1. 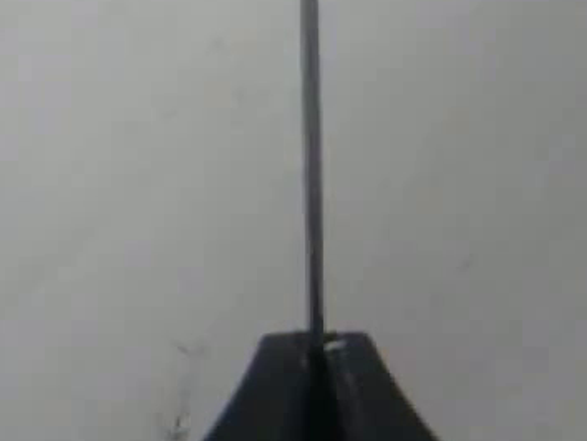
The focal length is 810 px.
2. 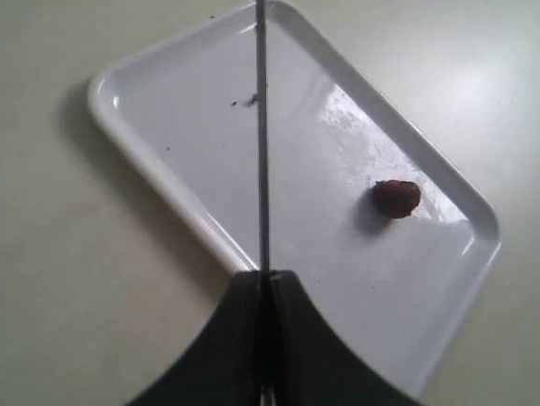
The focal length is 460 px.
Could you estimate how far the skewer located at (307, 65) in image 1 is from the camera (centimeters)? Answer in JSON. {"answer_cm": 21.6}
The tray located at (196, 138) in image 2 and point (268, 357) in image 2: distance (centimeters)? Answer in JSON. {"answer_cm": 20.3}
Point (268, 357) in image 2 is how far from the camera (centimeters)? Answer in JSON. {"answer_cm": 10.7}
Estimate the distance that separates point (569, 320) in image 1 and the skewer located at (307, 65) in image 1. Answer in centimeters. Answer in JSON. {"answer_cm": 9.4}
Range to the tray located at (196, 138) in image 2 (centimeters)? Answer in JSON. {"answer_cm": 28.9}
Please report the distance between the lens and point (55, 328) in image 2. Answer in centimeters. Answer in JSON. {"answer_cm": 22.1}
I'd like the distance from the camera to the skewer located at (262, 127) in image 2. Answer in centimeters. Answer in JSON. {"answer_cm": 30.9}
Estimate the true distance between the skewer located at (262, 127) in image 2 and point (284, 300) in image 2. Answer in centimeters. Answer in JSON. {"answer_cm": 22.2}
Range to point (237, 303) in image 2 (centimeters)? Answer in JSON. {"answer_cm": 9.7}
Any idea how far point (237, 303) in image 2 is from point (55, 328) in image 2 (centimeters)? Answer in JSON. {"answer_cm": 16.0}
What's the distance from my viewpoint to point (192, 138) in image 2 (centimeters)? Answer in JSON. {"answer_cm": 28.8}
